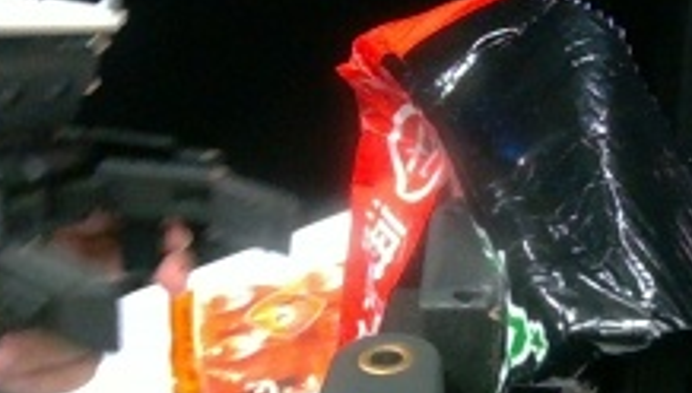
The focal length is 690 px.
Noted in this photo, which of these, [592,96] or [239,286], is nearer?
[592,96]

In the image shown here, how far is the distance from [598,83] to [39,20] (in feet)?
0.787

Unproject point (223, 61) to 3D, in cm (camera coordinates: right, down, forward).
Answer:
(-20.8, -23.8, 129.1)

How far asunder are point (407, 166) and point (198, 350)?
17.35 inches

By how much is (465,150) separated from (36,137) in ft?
0.804

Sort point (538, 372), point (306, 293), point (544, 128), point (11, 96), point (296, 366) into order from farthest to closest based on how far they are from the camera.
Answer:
point (306, 293) → point (296, 366) → point (11, 96) → point (544, 128) → point (538, 372)

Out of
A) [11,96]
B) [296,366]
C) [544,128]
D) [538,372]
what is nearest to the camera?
[538,372]

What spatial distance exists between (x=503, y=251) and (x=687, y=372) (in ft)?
0.083

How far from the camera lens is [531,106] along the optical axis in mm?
98

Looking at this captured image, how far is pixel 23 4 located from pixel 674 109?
1.423 metres

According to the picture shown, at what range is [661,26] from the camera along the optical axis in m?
1.397

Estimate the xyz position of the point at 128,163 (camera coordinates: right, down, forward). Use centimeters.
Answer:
(-8.4, -1.3, 29.4)

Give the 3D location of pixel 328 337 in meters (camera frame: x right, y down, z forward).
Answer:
(-0.011, 0.106, 0.526)

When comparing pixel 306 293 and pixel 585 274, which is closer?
pixel 585 274

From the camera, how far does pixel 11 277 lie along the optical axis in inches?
8.69

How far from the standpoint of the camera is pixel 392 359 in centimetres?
7.2

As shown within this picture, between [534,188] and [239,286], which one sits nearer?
[534,188]

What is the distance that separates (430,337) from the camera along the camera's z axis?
0.076 meters

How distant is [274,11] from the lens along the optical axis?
129.8cm

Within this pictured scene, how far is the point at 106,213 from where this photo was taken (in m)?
0.295

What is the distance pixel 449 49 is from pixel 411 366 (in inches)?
2.85

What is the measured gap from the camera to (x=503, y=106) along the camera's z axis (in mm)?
101

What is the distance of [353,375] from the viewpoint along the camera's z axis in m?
0.069
